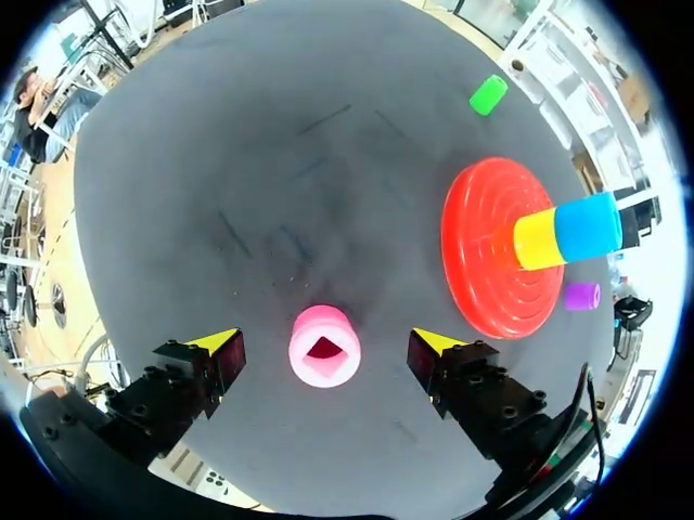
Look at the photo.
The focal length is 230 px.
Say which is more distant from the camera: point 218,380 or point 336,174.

point 336,174

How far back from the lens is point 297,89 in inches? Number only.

6.7

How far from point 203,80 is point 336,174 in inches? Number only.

7.8

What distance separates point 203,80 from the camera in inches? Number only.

6.6

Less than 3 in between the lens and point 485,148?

Nope.

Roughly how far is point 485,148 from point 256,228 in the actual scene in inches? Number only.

8.8

